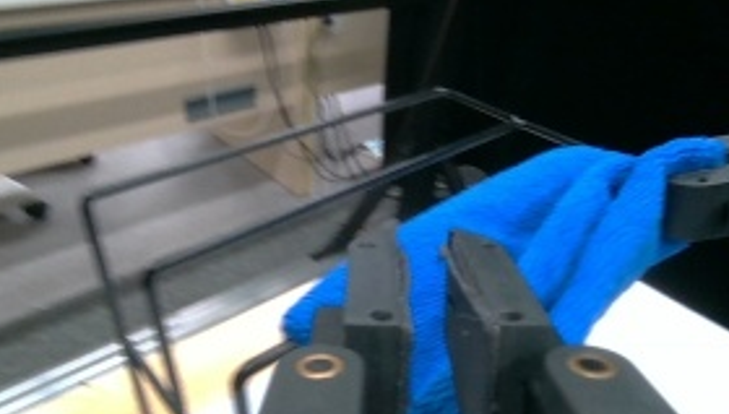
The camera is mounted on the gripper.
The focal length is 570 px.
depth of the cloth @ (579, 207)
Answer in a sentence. From where the picture was taken, the cloth @ (579, 207) is about 0.18 m away.
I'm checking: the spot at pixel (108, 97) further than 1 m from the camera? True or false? true
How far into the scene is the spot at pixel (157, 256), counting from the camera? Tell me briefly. The depth of the spot at pixel (157, 256) is 1.54 m.
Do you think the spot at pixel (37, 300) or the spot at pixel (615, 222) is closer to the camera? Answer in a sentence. Of the spot at pixel (37, 300) and the spot at pixel (615, 222), the camera is closer to the spot at pixel (615, 222).
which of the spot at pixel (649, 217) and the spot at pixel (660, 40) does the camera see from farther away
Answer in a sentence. For the spot at pixel (649, 217) versus the spot at pixel (660, 40), the deeper object is the spot at pixel (660, 40).
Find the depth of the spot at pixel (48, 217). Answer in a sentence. The distance between the lens and the spot at pixel (48, 217) is 1.65 m.
